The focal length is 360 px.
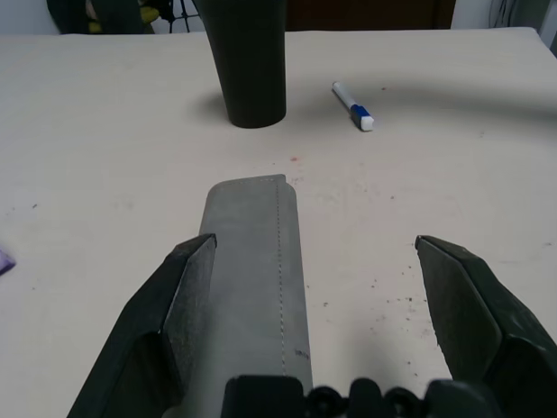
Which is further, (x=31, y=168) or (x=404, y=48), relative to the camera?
(x=404, y=48)

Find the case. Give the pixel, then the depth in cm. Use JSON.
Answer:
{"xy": [256, 270], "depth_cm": 17.0}

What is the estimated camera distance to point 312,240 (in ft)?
0.727

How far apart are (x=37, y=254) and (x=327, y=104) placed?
28.9 cm

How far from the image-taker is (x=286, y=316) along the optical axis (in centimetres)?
15.3

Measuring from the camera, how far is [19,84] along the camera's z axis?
54.1 centimetres

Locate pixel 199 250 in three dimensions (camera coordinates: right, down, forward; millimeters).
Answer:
(-24, 13, 111)

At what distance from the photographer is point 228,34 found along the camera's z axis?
0.285 meters

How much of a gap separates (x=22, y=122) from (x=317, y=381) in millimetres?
452

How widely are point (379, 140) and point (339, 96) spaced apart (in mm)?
97

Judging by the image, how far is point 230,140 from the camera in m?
0.332

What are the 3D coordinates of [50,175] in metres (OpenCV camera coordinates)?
(-0.205, -0.030, 0.317)

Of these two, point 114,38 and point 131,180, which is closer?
point 131,180

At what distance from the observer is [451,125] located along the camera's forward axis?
312mm

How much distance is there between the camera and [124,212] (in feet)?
0.867

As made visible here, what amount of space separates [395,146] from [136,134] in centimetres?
25.5

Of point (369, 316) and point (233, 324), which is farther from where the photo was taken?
point (369, 316)

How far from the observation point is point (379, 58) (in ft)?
1.543
